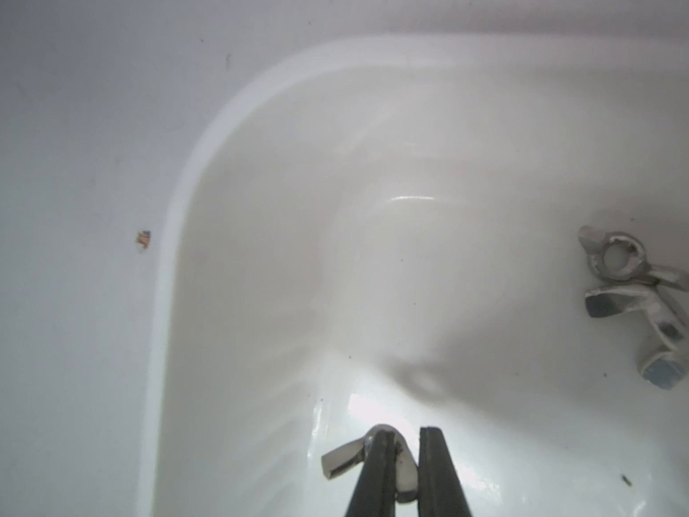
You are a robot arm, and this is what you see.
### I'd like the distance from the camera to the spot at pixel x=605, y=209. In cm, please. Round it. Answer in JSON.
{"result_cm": 9}

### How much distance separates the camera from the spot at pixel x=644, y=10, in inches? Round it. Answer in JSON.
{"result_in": 4}

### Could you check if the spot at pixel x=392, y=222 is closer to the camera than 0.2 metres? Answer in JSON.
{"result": true}

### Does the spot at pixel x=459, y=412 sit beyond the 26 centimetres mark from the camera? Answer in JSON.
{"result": false}

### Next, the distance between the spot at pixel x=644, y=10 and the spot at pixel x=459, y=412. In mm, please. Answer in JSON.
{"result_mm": 147}

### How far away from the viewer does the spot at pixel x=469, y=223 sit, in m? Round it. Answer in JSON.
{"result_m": 0.11}

